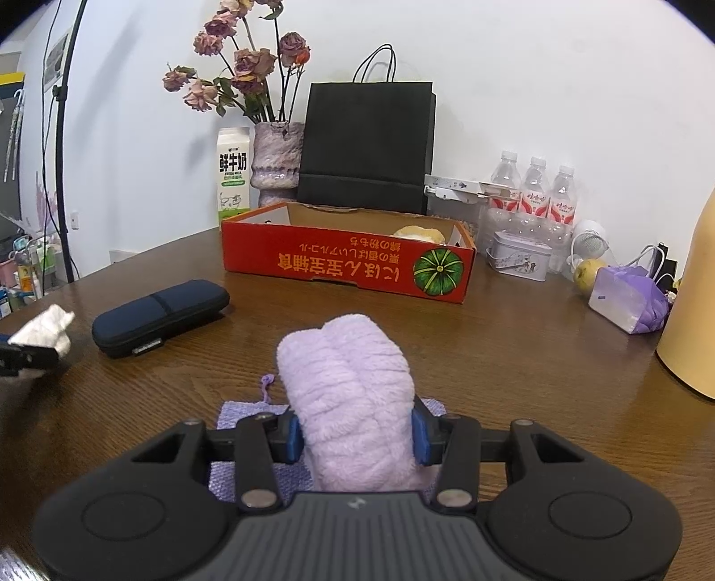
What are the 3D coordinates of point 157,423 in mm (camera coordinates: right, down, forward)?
(-130, 65, 180)

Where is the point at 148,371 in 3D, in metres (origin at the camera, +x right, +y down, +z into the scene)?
(-0.167, 0.038, 0.225)

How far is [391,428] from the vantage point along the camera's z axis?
108 mm

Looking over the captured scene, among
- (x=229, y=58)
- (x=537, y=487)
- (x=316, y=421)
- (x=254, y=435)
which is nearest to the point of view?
(x=537, y=487)

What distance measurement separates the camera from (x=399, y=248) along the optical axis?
373 millimetres

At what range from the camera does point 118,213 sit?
1.00 meters

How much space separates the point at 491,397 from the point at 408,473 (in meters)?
0.16

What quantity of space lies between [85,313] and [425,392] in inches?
15.35

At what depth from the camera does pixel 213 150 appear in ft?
2.54

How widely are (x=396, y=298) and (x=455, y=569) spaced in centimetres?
35.9

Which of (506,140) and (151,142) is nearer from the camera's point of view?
(506,140)

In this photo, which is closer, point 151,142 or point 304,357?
point 304,357

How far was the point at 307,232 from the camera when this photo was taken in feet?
1.26

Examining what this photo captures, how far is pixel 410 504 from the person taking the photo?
55mm

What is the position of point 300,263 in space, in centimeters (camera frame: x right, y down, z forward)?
(-7.2, -7.5, 40.8)

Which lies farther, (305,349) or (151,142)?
(151,142)

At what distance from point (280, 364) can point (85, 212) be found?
5.380 ft

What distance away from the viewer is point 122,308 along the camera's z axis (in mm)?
256

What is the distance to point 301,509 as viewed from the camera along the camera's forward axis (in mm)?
53

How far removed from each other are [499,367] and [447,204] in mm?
387

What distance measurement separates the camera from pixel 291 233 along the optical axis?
1.279ft

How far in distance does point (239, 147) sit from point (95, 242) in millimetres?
1077

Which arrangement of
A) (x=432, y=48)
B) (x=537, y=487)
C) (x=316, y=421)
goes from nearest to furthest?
(x=537, y=487) → (x=316, y=421) → (x=432, y=48)
